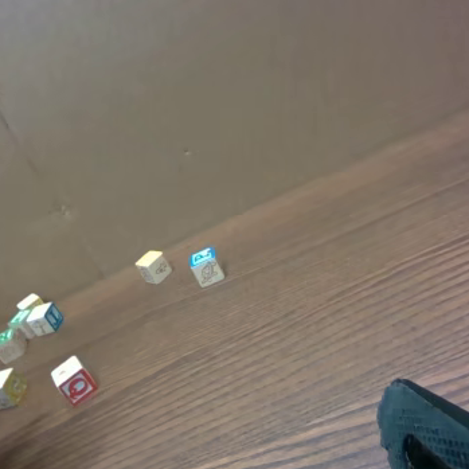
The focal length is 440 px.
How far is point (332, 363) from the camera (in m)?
0.32
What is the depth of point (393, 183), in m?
0.50
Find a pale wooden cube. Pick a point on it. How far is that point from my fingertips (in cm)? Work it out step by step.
Where the fingertips would meet: at (172, 400), depth ≈ 9.5 cm
Pale wooden cube: at (206, 268), depth ≈ 49.4 cm
Forward = object depth - fingertip depth = 49.4 - 9.5 = 39.9 cm
Right of the fingertips ≈ 3.7 cm
Down from the fingertips ≈ -0.3 cm
Total distance = sqrt(forward^2 + right^2 + down^2) = sqrt(39.9^2 + 3.7^2 + (-0.3)^2) = 40.1 cm
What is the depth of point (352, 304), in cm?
36.7
